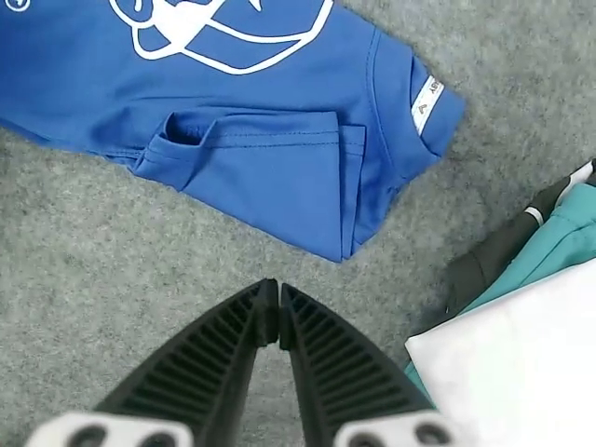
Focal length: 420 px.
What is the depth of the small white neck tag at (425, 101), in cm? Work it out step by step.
Real size ≈ 2.7 cm
Edge pixels: (414, 124), (435, 81)
Size in pixels = √((435 − 414)² + (124 − 81)²) = 48 px
Distance = focal length × real size / size in pixels = 420 × 2.7 / 48 = 23.6 cm
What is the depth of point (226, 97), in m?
0.243
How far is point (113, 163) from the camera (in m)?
0.248
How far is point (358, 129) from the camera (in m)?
0.243
